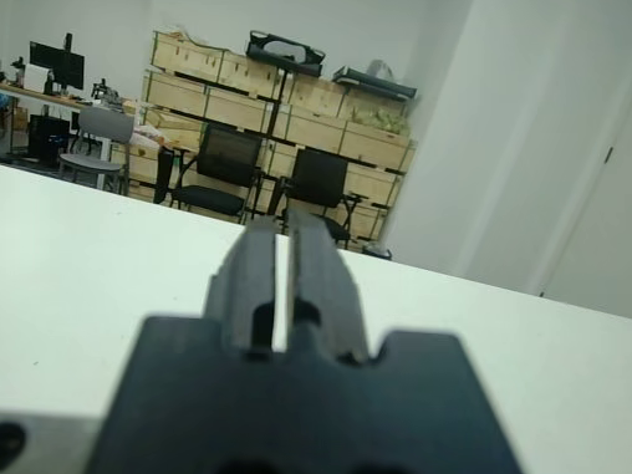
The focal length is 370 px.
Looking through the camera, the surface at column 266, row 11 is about 276 cm away.
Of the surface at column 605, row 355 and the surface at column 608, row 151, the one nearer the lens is the surface at column 605, row 355.
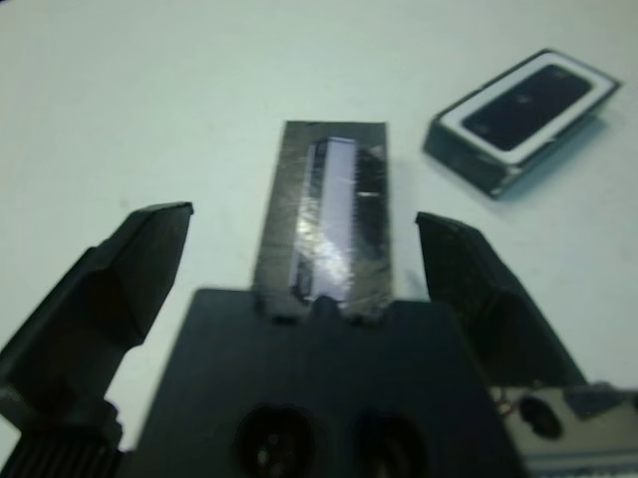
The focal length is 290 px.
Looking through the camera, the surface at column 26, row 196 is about 18 cm away.
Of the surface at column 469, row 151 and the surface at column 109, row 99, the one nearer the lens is the surface at column 469, row 151.
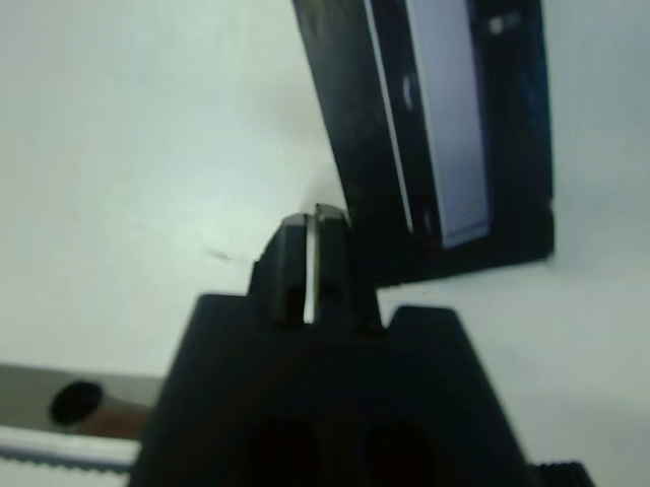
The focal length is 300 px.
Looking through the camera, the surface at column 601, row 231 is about 10 cm away.
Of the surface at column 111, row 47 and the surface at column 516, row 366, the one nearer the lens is the surface at column 111, row 47.
